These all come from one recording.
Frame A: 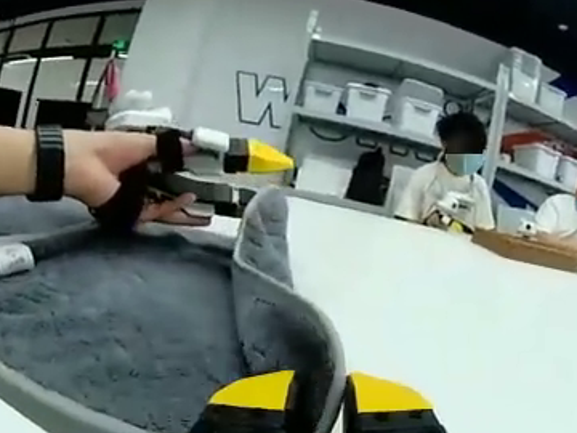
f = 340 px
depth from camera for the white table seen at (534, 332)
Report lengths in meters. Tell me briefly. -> Around 0.271 m.
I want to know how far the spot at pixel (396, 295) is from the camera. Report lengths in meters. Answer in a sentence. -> I'd say 0.335 m.
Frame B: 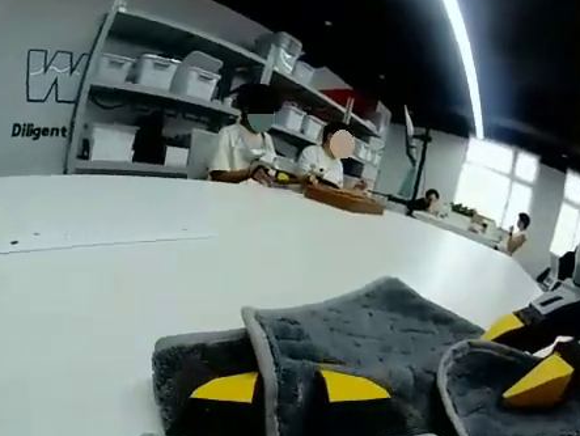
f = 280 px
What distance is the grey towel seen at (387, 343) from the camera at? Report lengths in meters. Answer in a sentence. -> The depth is 0.158 m.
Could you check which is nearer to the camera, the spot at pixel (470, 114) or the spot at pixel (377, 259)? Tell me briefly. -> The spot at pixel (377, 259), by the look of it.
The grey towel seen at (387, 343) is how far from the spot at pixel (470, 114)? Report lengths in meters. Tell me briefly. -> Just about 5.258 m.
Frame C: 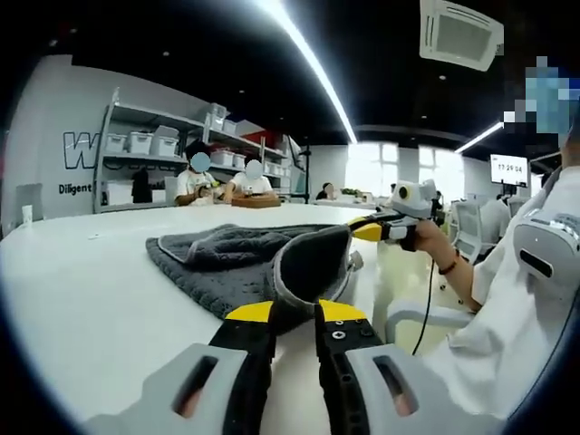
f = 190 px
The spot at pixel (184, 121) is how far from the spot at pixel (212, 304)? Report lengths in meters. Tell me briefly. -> Best guess: 2.734 m.
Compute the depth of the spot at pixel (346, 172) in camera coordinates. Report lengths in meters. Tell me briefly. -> Roughly 5.703 m from the viewpoint.
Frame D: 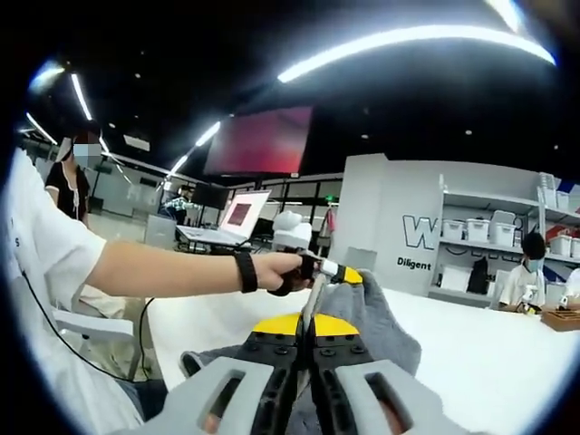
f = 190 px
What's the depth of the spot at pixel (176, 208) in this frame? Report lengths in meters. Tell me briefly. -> Somewhere near 3.714 m.
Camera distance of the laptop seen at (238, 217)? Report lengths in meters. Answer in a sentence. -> It's about 0.883 m away.
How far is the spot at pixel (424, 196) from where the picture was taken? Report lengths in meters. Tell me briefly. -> Somewhere near 2.417 m.
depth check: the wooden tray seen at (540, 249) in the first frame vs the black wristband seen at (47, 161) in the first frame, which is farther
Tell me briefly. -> Farther: the wooden tray
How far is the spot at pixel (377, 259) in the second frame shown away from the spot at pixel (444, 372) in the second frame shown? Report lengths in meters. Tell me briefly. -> ~0.352 m
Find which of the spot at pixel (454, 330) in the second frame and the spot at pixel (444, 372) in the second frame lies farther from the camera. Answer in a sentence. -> The spot at pixel (454, 330) in the second frame is the more distant one.
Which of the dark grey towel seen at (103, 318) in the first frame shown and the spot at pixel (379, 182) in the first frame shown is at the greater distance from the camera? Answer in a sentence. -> The spot at pixel (379, 182) in the first frame shown lies farther out.
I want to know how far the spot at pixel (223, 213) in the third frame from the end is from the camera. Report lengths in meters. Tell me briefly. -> Looks like 0.515 m.
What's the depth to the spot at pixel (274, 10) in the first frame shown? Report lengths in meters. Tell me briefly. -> About 2.707 m.
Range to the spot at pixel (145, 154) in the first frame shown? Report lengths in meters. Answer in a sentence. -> It's about 0.263 m away.
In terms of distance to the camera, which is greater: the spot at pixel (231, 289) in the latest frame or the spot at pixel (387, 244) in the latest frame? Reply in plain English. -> Looks like the spot at pixel (387, 244) in the latest frame.
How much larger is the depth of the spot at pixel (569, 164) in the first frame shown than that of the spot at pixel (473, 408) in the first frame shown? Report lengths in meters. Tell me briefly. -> 1.942 m.
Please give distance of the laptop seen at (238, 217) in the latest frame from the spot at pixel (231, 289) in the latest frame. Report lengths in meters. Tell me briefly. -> Around 0.659 m.
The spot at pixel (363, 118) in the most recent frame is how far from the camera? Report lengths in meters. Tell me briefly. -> Roughly 2.293 m from the viewpoint.
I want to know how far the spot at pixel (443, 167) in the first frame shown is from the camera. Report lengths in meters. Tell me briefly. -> 1.492 m or so.
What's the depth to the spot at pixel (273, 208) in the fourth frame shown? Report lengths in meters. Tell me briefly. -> 5.289 m or so.
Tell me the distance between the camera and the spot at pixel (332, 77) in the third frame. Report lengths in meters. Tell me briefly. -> Around 2.586 m.
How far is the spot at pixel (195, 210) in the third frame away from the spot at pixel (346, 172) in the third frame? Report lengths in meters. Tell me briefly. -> Approximately 5.352 m.
